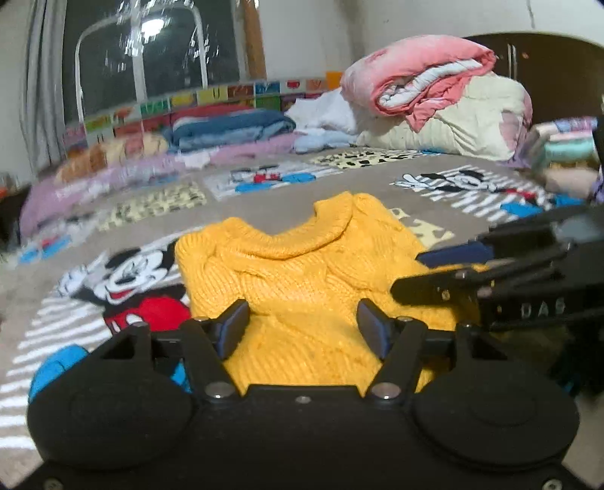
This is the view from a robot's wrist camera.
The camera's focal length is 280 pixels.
the spot at pixel (136, 92) depth value: 128.3 centimeters
the yellow knit sweater located at (302, 271) z distance from camera: 17.1 centimeters
lens-to-Mickey Mouse blanket located at (264, 196) distance: 54.0 centimeters
